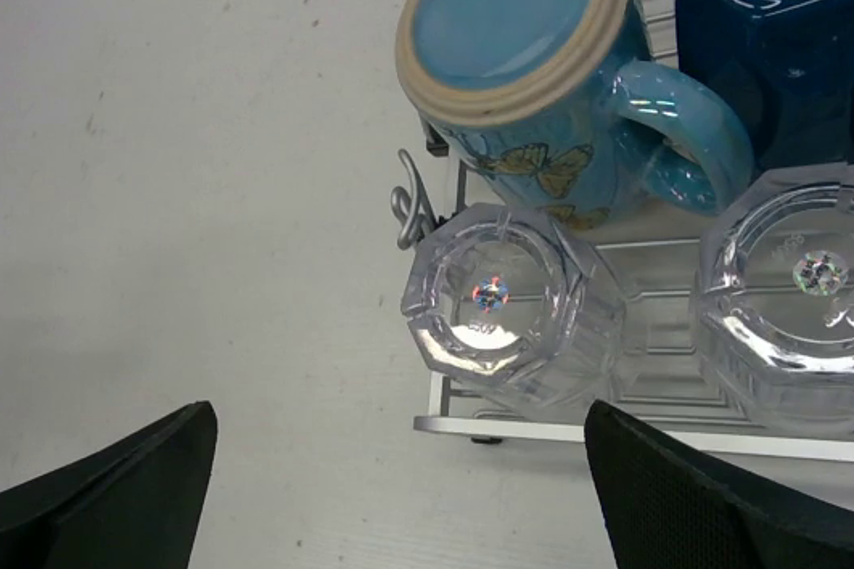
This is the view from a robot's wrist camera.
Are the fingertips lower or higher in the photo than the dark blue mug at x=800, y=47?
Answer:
In the photo, the fingertips appear lower than the dark blue mug at x=800, y=47.
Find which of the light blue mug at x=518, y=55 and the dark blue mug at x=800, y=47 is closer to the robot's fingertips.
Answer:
Of the light blue mug at x=518, y=55 and the dark blue mug at x=800, y=47, the manipulator's fingertips sit nearer to the light blue mug.
